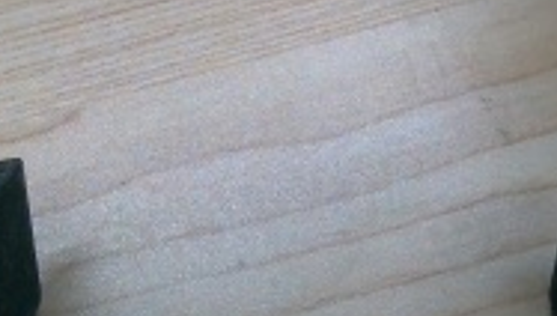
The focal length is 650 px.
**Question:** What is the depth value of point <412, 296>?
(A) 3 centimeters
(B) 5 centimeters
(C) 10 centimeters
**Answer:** (C)

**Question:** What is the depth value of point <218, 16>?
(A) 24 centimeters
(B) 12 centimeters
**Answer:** (B)

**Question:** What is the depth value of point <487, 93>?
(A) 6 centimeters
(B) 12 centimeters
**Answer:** (B)

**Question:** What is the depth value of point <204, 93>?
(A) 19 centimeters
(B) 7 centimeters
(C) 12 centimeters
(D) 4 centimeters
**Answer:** (C)

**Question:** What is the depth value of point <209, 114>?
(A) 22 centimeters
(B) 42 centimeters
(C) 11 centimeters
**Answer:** (C)

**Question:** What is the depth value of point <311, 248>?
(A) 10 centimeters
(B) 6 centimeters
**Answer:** (A)

